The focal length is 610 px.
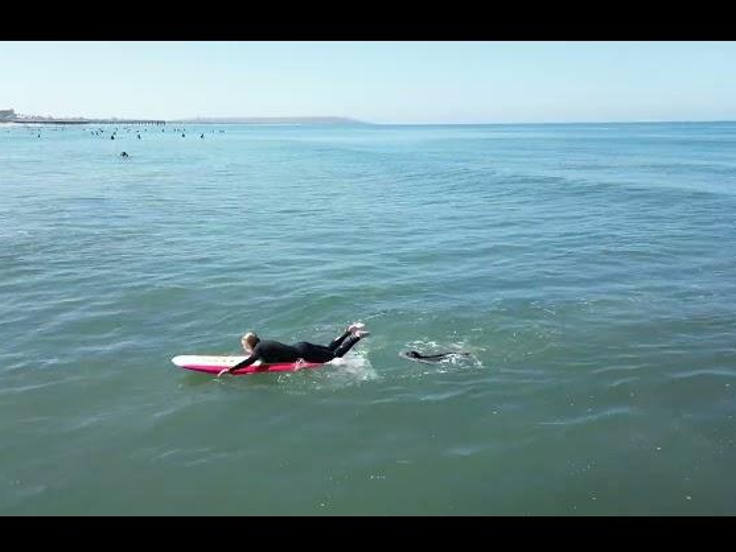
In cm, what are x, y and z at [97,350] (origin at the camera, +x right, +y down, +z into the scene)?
(-833, 230, 1846)

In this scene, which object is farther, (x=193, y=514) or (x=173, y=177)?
(x=173, y=177)

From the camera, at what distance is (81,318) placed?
825 inches

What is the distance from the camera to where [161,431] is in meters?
14.3

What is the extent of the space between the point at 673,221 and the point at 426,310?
24.2m

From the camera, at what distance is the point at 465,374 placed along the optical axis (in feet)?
55.0

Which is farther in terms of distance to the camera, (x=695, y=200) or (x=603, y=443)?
(x=695, y=200)

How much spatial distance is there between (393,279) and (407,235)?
9985mm

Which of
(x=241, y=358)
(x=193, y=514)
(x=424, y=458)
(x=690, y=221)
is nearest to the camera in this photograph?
(x=193, y=514)

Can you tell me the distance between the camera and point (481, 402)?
50.6 feet

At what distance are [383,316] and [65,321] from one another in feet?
36.1

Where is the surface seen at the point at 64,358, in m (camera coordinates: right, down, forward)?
(-9.08, 2.47, 17.91)

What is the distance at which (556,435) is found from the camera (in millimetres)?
14002

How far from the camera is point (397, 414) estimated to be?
14951mm

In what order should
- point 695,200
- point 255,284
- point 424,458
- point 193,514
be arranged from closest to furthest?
point 193,514, point 424,458, point 255,284, point 695,200

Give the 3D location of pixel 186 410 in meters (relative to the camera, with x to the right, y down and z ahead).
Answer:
(-4.59, 3.40, 15.26)

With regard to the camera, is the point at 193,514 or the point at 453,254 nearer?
the point at 193,514

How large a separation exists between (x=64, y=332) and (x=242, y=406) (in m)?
8.16

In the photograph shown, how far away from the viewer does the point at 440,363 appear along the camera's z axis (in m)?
17.4

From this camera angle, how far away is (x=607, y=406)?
1525 cm

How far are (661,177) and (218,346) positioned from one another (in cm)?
5673

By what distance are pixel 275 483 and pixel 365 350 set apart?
6.35 meters

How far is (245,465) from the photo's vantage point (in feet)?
42.9
